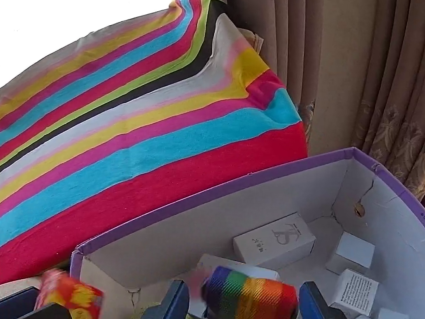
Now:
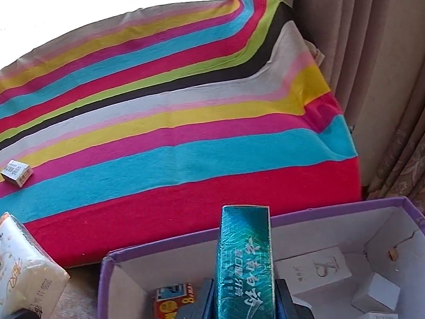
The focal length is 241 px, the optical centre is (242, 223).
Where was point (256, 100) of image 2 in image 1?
[203, 93]
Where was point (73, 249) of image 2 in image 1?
[49, 250]
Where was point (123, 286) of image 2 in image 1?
[95, 278]
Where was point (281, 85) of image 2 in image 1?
[224, 74]
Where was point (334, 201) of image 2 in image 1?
[278, 164]
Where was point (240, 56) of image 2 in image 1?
[187, 57]
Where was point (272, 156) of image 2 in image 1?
[216, 137]
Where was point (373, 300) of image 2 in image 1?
[344, 259]
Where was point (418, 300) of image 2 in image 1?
[395, 251]
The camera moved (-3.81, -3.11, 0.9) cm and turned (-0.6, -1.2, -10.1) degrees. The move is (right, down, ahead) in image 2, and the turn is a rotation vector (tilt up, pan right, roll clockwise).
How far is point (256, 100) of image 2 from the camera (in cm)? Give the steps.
Same point in image 1: (203, 93)
Lens distortion: too large to triangulate
Depth ≈ 32.4 cm
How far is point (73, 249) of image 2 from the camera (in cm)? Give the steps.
Same point in image 1: (49, 250)
Lens distortion: too large to triangulate
Depth ≈ 17.5 cm
